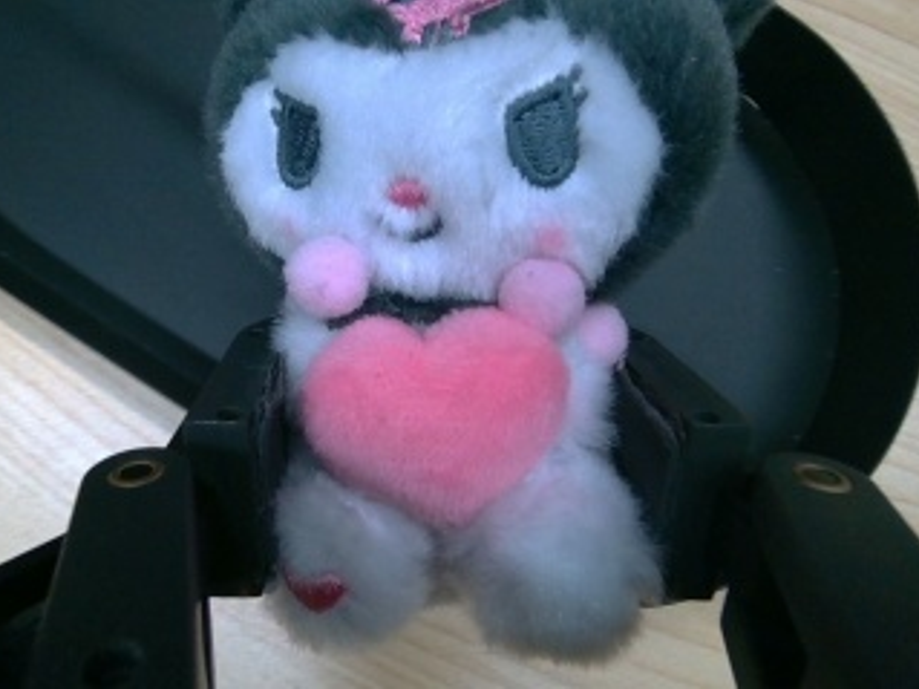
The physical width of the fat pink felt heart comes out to 2.5 centimeters.
